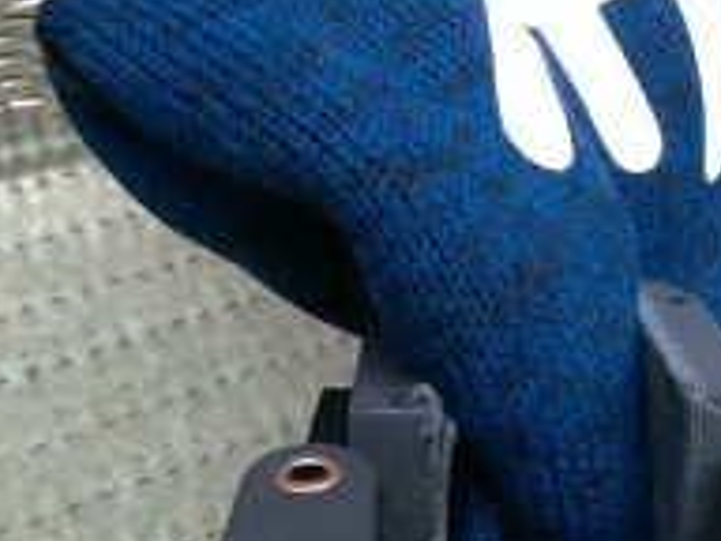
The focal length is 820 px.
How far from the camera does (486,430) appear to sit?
0.260ft

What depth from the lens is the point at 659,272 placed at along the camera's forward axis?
0.322 feet

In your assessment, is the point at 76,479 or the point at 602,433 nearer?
the point at 602,433

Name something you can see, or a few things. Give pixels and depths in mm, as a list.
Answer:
- blue knit (546, 463): 78 mm

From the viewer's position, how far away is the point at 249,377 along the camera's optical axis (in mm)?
294

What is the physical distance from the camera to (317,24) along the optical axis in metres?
0.083

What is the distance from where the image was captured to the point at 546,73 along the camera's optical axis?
0.290 ft

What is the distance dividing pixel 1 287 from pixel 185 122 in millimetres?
252

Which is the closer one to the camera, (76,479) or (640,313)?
(640,313)

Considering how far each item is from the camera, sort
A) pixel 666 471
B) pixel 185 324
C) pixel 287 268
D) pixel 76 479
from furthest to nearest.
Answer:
pixel 185 324
pixel 76 479
pixel 287 268
pixel 666 471

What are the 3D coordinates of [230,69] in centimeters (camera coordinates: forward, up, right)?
(8.0, 1.9, -1.2)

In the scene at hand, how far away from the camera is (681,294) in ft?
0.297

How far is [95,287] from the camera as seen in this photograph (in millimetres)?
309

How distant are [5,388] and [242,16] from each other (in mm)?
241

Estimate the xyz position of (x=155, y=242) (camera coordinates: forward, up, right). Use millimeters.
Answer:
(321, 10, -76)

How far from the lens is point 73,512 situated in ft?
0.877

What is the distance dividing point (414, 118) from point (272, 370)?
22.4 cm
